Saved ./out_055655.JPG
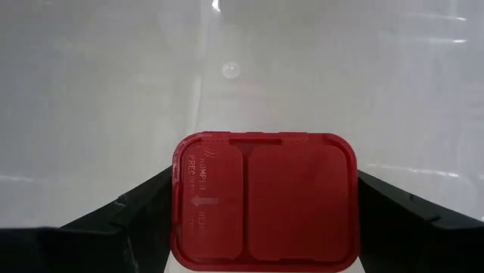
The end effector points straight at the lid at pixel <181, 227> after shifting 0.030 metres left and 0.002 metres down.
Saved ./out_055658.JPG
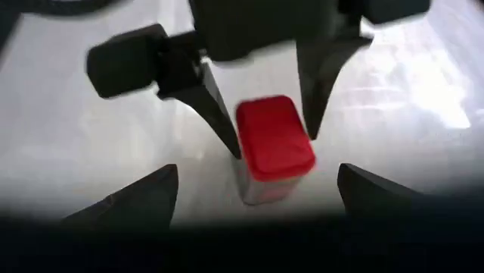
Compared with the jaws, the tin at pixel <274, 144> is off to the right.
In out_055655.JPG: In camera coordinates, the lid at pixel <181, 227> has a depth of 0.083 metres.
